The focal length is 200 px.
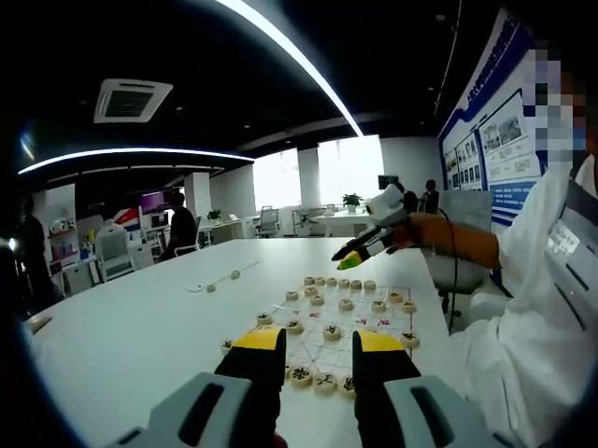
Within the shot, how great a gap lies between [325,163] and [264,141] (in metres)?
1.646

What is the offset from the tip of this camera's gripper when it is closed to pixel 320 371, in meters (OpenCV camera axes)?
(0.012, 0.109, 0.082)

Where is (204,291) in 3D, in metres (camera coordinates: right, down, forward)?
(-0.296, 0.137, 0.471)

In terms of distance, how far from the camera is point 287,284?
501 mm

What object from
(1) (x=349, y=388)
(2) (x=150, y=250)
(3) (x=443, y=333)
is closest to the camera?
(1) (x=349, y=388)

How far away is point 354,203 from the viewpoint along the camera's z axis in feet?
10.681

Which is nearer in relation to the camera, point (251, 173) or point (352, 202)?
point (352, 202)

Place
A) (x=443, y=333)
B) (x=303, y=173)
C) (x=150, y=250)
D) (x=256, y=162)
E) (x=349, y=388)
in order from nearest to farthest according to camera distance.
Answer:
(x=349, y=388) < (x=443, y=333) < (x=150, y=250) < (x=303, y=173) < (x=256, y=162)

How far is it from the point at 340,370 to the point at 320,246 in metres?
0.694

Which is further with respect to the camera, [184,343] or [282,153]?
[282,153]

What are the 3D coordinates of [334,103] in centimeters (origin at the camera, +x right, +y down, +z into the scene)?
(32.3, -213.3, 251.1)

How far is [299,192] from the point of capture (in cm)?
527.7

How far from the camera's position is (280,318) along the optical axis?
13.32 inches

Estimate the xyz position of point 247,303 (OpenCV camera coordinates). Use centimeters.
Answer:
(-14.4, 13.7, 40.3)

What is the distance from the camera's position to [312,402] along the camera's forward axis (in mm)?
158

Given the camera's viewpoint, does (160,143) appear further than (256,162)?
No

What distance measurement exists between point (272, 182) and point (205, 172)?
2.530 metres

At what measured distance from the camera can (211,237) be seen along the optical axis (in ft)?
13.648

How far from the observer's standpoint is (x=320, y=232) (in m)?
4.777

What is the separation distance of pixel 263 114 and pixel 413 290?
3943mm

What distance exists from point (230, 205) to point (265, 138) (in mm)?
2862

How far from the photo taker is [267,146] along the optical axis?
503.5cm

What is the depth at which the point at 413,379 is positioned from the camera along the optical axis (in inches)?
2.19

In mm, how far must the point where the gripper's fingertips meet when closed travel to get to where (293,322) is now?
199

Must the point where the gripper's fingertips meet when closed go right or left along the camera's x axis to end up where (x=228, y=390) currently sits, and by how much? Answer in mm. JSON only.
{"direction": "left", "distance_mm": 27}

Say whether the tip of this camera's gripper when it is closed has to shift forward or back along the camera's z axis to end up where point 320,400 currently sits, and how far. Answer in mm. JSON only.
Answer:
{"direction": "forward", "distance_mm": 36}

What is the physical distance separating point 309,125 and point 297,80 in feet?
5.448
